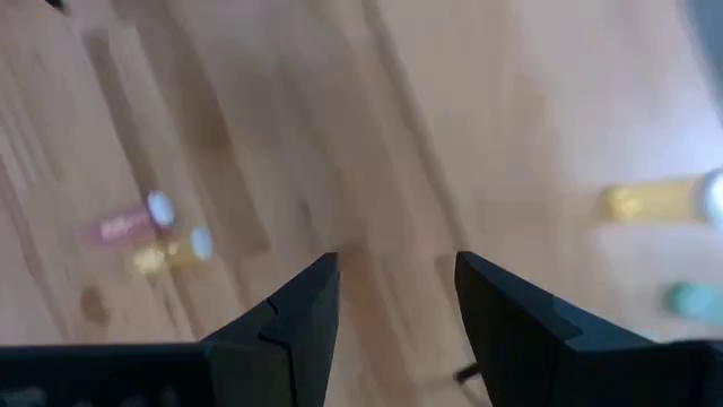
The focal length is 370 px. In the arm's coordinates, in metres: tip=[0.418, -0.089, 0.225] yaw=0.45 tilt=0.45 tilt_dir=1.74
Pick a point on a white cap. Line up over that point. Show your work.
White cap: at (201, 241)
Spot straight below the gripper: (346, 242)
Offset right in the picture ≈ -0.126 m
Offset up in the picture ≈ 0.001 m
Picture right, in the arm's axes = (cos(yaw), sin(yaw)) = (cos(0.45), sin(0.45)) = (0.900, 0.435)
Picture up, in the arm's axes = (-sin(yaw), cos(yaw)) = (-0.435, 0.900)
Move = offset right × picture right + offset up × picture up = -0.126 × (0.900, 0.435) + 0.001 × (-0.435, 0.900) = (-0.114, -0.054) m
Target = tip + move = (0.418, -0.089) + (-0.114, -0.054) = (0.304, -0.143) m
Distance to move = √((-0.114)² + (-0.054)²) = 0.126 m
Already lined up (within 0.02 m)? 0.126 ≥ 0.02, so no
